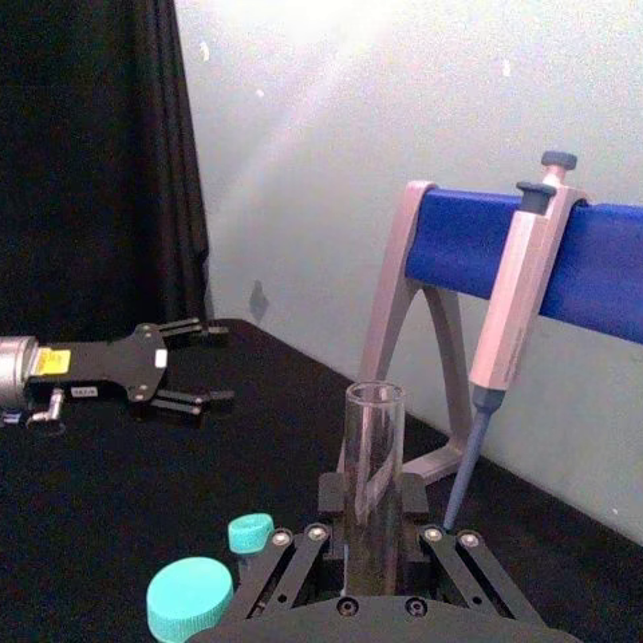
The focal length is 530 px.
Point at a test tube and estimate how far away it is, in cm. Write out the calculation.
Location: (374, 442)
Opposite edges: (344, 488), (399, 488)
Size in the image = 399 − 344 = 55 px
True size ≈ 1.5 cm
Distance from the camera = focal length × true size / size in the image = 530 × 1.5 / 55 = 14.5 cm
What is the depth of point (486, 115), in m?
0.461
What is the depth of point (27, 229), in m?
0.854
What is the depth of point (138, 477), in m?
0.494
